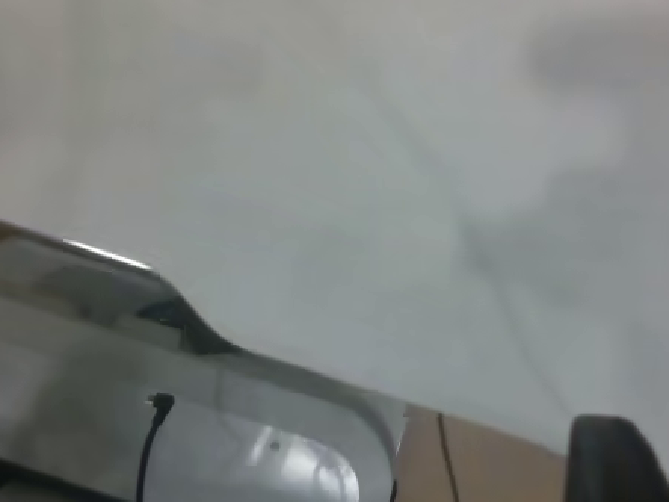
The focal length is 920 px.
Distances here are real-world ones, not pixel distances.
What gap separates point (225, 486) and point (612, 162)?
0.39 m

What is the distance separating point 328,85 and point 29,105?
0.466 ft

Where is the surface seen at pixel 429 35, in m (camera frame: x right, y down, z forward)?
(0.042, -0.095, 0.404)

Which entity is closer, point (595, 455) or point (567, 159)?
point (595, 455)

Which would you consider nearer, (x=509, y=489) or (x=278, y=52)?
(x=278, y=52)

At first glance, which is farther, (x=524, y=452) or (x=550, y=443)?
(x=524, y=452)

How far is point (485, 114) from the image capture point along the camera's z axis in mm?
407

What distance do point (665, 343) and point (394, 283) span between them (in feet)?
0.41

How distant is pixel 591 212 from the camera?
40.8cm

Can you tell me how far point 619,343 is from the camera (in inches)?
16.40

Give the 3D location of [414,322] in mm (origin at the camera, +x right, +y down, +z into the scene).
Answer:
(37, 34, 428)

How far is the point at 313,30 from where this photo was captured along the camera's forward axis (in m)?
0.41

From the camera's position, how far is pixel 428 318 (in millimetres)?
427

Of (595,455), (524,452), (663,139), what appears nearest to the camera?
(595,455)

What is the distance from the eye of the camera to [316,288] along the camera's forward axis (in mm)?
432

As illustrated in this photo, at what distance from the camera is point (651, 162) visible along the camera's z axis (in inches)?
15.78

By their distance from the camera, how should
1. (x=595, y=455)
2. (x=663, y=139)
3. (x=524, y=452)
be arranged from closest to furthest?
(x=595, y=455), (x=663, y=139), (x=524, y=452)

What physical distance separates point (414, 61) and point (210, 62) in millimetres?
93

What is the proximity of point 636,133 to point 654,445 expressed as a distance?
0.469 feet

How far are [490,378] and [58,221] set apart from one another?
0.717 ft

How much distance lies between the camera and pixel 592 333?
418 millimetres

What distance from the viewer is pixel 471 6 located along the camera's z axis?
399mm

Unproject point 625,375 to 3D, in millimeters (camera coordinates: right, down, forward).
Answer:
(133, 57, 419)
